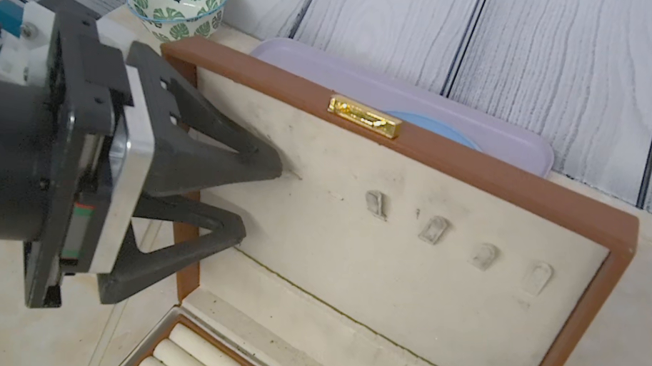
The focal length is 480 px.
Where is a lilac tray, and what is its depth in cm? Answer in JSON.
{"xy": [513, 144], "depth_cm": 50.5}
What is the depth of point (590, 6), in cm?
43.5
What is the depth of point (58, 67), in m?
0.171
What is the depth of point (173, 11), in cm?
62.7
